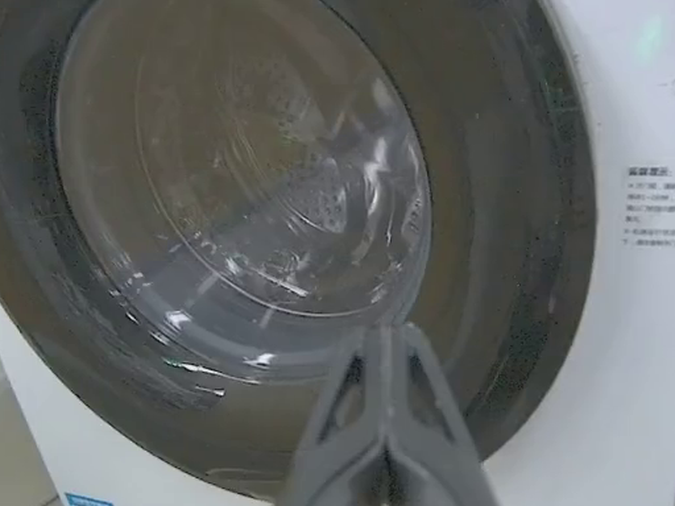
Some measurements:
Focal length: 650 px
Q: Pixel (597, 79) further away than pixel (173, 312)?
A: No
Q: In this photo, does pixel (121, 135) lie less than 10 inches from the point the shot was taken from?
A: No
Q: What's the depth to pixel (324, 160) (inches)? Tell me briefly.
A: 18.9 inches from the camera.
